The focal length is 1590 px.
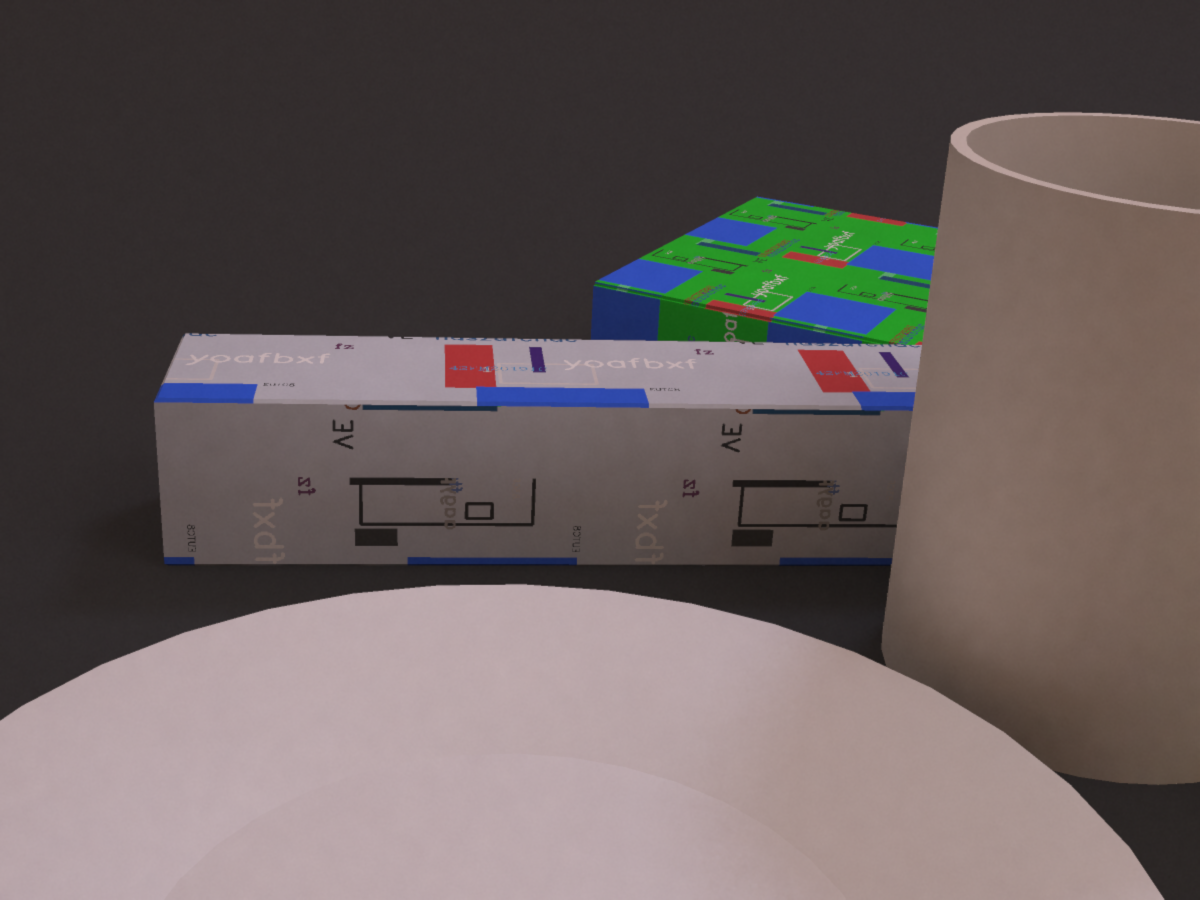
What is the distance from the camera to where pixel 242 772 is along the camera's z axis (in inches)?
11.17

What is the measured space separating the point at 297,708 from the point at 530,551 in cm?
9.1

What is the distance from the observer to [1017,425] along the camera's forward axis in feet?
0.959

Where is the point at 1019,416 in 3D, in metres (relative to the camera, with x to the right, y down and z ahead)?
(0.077, -0.006, 0.291)

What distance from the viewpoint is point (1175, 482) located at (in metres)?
0.282

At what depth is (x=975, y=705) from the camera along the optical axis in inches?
12.41

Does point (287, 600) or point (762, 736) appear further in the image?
point (287, 600)

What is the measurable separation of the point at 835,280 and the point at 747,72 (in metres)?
0.543

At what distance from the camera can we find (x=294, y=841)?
0.272 meters

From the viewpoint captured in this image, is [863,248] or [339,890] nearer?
[339,890]

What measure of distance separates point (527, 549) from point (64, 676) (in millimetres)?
108

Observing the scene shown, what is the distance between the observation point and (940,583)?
317 mm

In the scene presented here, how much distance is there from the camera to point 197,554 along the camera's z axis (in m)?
0.368

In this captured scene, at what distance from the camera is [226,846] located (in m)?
0.270

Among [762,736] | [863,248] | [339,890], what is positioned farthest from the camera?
[863,248]

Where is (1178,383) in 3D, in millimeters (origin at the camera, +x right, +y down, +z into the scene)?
(100, -12, 275)

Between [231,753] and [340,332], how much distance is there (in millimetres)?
255

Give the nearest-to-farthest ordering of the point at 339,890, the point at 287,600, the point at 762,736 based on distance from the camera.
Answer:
the point at 339,890, the point at 762,736, the point at 287,600

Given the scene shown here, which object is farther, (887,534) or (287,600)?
(887,534)

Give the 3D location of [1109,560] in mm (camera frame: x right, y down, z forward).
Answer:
(93, 20, 291)

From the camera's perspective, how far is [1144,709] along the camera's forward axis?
301 mm

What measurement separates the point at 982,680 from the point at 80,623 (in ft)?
0.623

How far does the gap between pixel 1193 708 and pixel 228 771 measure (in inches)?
7.07
